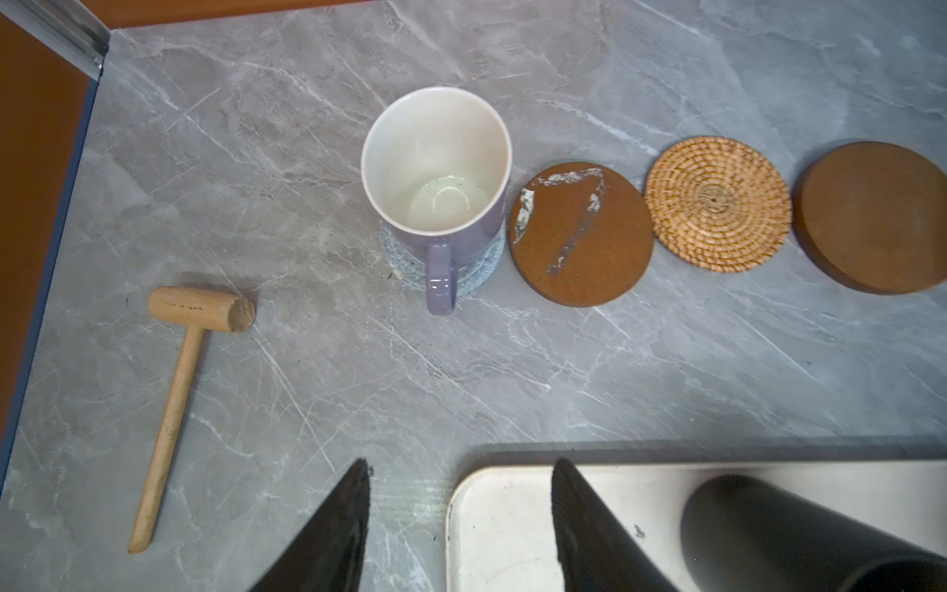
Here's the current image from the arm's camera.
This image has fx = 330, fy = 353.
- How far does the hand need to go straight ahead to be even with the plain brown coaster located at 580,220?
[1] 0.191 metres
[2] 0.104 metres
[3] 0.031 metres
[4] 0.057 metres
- 1
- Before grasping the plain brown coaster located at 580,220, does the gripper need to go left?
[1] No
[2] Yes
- 1
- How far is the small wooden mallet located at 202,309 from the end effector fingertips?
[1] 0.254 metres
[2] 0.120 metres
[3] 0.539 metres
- 1
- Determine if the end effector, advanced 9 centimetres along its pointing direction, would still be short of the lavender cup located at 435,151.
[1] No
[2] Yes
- 2
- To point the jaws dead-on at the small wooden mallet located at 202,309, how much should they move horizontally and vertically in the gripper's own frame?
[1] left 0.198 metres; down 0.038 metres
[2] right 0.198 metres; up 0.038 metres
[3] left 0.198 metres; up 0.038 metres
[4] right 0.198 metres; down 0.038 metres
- 1
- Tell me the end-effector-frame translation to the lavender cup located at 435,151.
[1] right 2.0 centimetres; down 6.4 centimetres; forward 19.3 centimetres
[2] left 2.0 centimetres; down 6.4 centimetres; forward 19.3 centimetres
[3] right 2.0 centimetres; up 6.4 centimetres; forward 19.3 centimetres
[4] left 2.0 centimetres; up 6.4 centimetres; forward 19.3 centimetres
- 4
